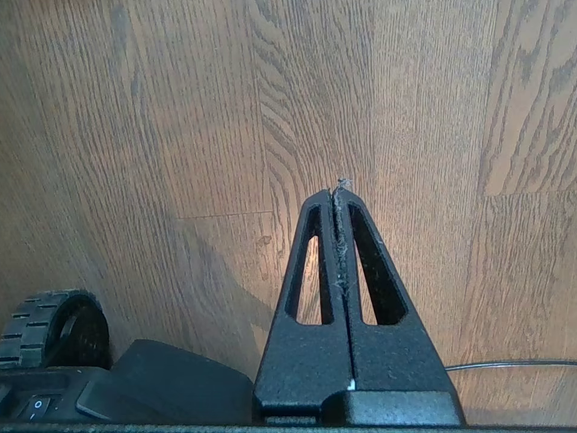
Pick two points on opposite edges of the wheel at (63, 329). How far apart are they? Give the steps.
Real size ≈ 12.2 cm
Opposite edges: (3, 329), (107, 329)
Size in pixels = 107 - 3 = 104 px
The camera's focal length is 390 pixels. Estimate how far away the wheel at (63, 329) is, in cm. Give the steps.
Distance = focal length · real size / size in pixels = 390 · 12.2 / 104 = 45.8 cm
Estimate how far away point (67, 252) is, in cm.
51.2
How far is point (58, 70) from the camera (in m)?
0.418
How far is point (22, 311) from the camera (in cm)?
44.6
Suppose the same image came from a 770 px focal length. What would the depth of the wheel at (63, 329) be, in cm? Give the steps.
Distance = focal length · real size / size in pixels = 770 · 12.2 / 104 = 90.3 cm
